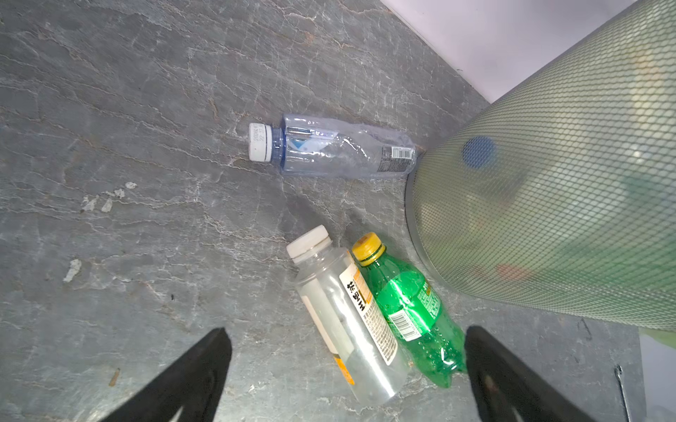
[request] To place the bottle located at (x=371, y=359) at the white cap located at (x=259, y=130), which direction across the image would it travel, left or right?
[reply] Left
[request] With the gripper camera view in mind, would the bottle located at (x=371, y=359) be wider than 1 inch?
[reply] Yes
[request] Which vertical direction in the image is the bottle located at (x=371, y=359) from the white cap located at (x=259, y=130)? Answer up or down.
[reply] Down
